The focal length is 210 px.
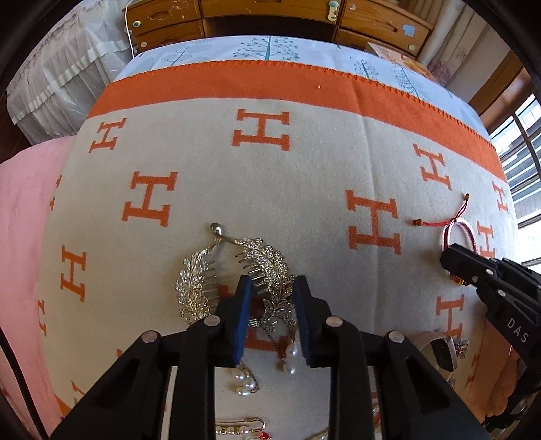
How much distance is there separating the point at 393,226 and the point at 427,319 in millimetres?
84

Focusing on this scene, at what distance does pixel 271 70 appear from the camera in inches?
7.02

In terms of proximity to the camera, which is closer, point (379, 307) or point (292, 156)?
point (379, 307)

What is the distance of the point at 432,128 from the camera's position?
169mm

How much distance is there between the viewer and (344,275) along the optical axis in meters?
0.130

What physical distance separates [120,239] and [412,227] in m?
0.233

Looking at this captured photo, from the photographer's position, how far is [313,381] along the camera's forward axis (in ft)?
0.367

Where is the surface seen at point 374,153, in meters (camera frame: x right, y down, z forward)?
(0.091, -0.066, 0.154)

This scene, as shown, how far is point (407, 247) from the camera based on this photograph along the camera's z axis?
13.5 centimetres

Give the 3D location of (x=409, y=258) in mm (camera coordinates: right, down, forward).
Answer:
(108, 22, 133)

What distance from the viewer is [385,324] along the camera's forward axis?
122 mm

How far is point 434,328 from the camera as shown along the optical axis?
11.9 cm

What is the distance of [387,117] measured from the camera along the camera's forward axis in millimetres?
167

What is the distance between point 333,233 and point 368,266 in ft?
0.115

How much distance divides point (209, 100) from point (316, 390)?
0.258 meters

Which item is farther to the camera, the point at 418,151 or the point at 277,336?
the point at 418,151

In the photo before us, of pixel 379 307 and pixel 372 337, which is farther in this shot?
pixel 379 307
